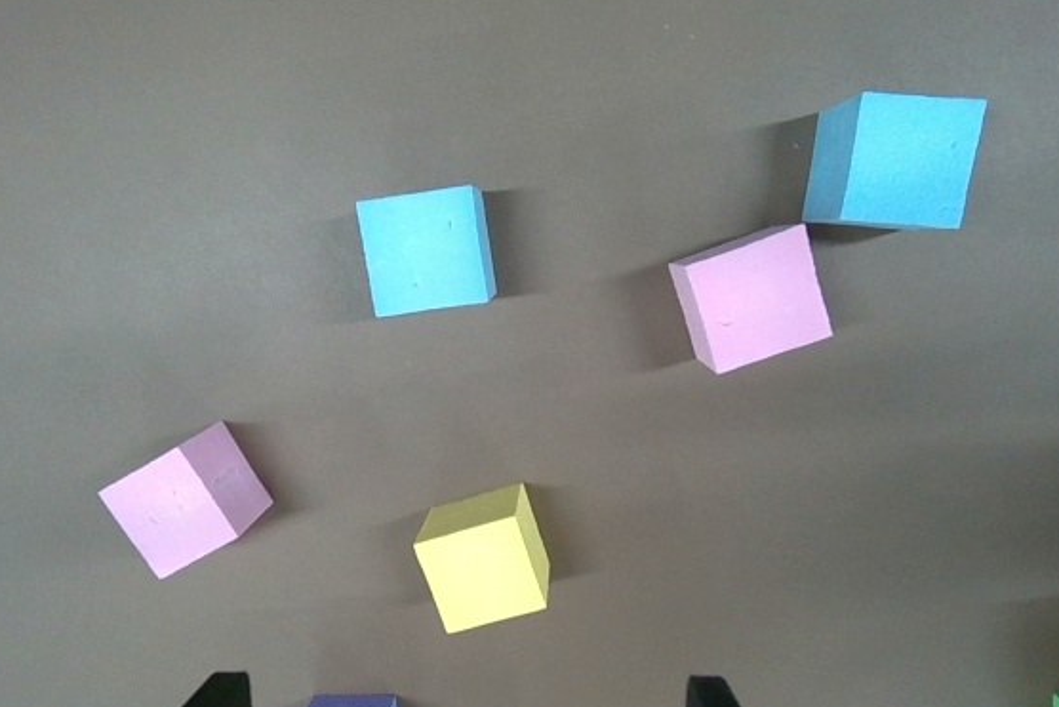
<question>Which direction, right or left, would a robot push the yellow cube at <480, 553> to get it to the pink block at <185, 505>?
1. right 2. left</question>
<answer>2.</answer>
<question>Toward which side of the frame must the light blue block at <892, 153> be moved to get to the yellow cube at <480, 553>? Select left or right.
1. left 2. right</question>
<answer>1.</answer>
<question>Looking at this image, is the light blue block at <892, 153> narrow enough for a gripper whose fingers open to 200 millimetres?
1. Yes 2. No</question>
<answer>1.</answer>
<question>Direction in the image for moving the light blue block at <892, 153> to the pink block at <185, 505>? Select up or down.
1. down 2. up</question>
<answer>1.</answer>
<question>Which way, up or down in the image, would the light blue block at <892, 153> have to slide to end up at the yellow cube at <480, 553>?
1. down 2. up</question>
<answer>1.</answer>
